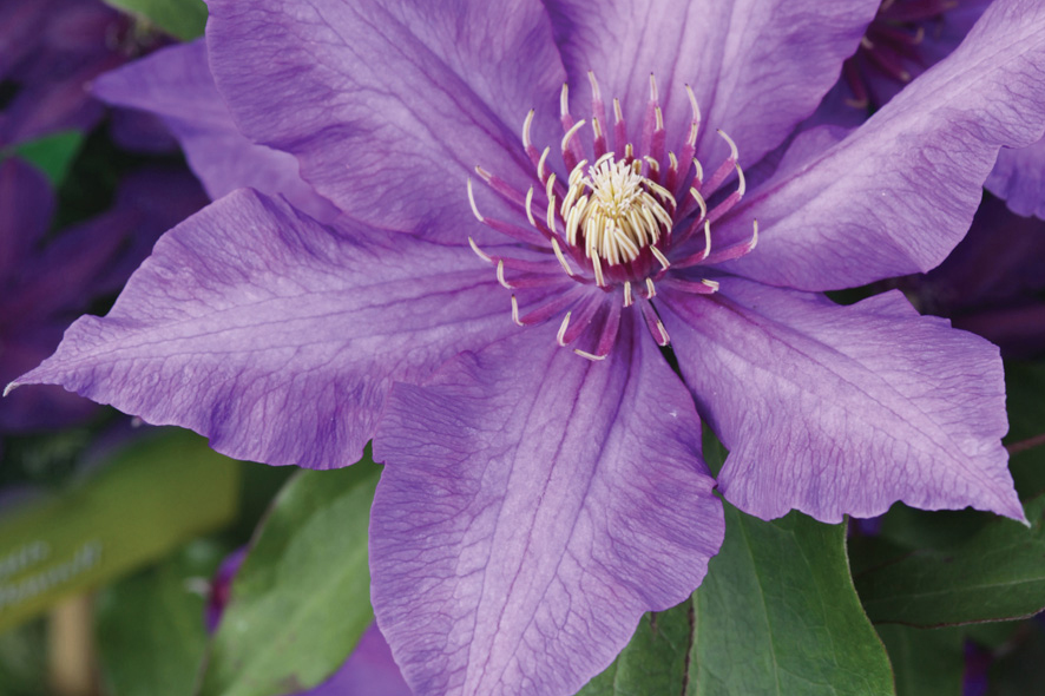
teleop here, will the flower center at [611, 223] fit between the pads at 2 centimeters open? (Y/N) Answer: N
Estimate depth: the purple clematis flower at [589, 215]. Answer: 24.7 centimeters
